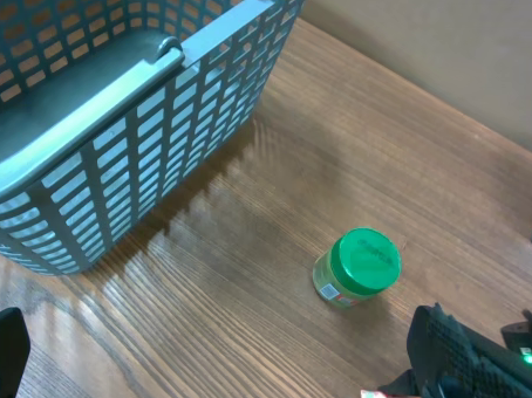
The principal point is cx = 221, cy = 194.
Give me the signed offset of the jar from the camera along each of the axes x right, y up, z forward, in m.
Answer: (0.136, -0.074, 0.375)
